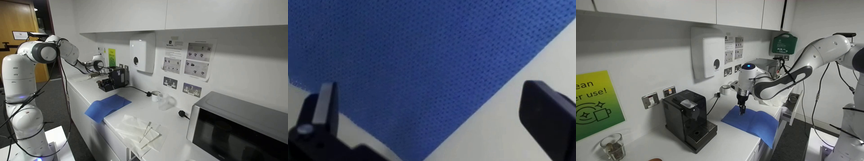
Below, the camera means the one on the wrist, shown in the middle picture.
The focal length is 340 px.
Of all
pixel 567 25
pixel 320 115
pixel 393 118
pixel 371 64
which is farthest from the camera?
pixel 393 118

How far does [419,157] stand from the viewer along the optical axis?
31.0 centimetres

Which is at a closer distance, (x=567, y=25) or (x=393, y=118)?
(x=567, y=25)

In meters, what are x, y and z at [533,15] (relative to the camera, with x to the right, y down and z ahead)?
(0.068, -0.045, 0.247)

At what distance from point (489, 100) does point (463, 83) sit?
25 millimetres

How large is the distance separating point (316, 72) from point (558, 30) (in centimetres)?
18.6

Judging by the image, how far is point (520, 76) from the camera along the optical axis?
27.2 centimetres

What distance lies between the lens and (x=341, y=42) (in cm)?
26.4

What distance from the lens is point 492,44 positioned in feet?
0.847

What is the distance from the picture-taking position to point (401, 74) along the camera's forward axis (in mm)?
275

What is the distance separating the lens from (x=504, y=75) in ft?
0.880

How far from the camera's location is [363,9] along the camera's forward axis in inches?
9.89

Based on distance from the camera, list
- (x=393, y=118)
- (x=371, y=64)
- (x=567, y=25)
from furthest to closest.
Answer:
(x=393, y=118)
(x=371, y=64)
(x=567, y=25)

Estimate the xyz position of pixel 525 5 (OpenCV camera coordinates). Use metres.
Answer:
(0.062, -0.052, 0.243)

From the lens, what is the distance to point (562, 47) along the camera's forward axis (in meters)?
0.259

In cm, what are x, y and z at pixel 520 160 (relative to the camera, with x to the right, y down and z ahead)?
(6.9, 6.5, 30.3)

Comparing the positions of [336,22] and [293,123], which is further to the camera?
[293,123]

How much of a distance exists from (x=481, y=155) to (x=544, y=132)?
157mm

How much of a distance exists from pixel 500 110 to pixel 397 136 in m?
0.089

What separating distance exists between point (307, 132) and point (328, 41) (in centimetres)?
17.0

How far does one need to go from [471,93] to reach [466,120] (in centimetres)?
2.7

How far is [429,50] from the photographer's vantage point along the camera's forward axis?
0.263 metres

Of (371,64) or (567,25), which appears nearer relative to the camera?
(567,25)
